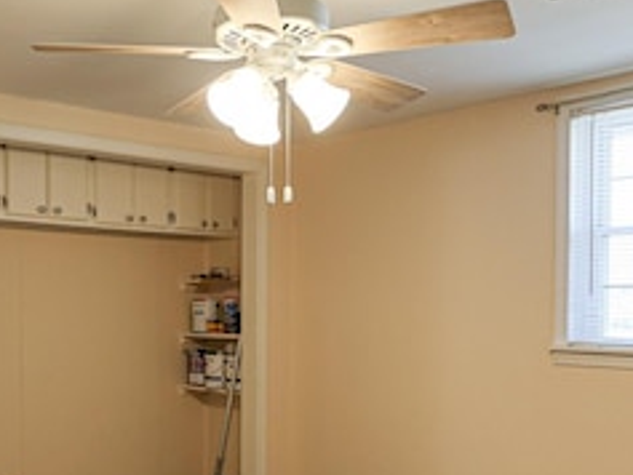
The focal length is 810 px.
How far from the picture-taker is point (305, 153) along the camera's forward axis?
4.63 metres

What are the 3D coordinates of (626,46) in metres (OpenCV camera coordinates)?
(1.07, -0.65, 3.07)

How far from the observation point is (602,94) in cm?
343

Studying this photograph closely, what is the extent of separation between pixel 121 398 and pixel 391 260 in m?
1.83

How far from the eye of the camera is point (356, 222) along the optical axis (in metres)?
4.30

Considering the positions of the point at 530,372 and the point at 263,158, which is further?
the point at 263,158

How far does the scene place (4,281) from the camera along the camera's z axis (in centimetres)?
421

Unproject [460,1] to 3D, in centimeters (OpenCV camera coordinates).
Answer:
(42, -70, 260)

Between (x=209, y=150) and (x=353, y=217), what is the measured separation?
2.72 ft

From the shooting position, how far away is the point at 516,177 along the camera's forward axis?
12.1ft

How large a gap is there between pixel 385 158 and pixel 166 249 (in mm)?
1553

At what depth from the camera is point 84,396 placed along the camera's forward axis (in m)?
4.50

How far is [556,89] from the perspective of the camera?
357cm

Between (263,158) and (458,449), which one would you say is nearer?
(458,449)

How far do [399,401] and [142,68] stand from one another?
6.62 feet

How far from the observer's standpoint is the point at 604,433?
3.32m

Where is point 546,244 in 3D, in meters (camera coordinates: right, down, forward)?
(0.96, 0.05, 3.56)

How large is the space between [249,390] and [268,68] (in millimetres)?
2598

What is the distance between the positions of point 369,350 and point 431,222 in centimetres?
73

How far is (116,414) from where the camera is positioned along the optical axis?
4634 millimetres

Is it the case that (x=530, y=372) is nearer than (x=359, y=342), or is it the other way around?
(x=530, y=372)
